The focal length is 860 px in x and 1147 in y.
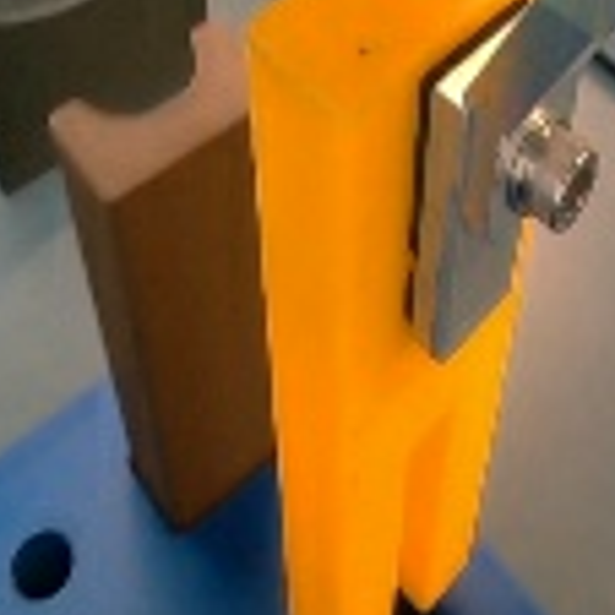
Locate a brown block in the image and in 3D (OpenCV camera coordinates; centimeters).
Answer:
(165,263), at (-3.4, -0.7, 20.8)

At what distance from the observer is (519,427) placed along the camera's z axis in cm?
34.0

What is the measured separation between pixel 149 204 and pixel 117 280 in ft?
0.063

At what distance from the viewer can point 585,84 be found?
0.454m

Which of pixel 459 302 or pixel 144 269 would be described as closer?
pixel 459 302

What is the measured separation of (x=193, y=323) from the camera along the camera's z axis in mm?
223

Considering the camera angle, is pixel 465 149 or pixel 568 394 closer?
pixel 465 149

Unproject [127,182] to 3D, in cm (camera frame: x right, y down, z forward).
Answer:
(-3.9, -2.0, 19.1)

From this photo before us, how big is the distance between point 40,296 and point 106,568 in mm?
154

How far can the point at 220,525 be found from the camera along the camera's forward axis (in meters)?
0.263

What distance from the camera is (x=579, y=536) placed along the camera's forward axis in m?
0.312

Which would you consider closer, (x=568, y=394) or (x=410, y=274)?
(x=410, y=274)

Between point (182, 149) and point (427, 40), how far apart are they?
0.089 m

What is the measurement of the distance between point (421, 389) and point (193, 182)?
0.069m

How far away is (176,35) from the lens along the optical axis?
443mm

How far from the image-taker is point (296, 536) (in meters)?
0.190

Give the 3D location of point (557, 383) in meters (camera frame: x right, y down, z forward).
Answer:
(0.104, 0.024, 0.351)

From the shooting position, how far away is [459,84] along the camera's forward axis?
0.376 feet
